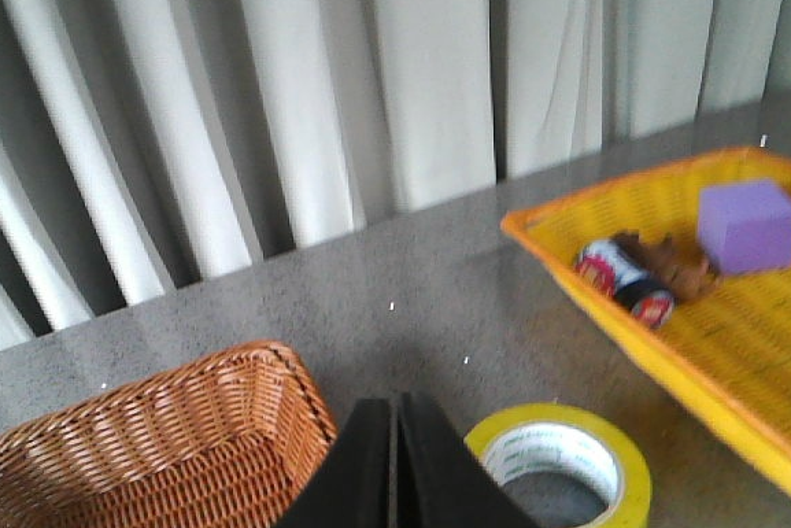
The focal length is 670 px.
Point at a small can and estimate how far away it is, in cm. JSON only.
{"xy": [605, 266], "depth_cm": 55.7}
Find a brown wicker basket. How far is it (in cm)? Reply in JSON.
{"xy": [117, 502], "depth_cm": 46.7}
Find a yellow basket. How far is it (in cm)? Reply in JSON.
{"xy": [751, 355], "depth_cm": 49.1}
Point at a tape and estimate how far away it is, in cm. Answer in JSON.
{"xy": [532, 438], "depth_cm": 43.1}
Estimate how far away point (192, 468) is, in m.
0.481
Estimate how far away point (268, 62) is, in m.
0.647
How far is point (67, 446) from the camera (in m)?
0.462
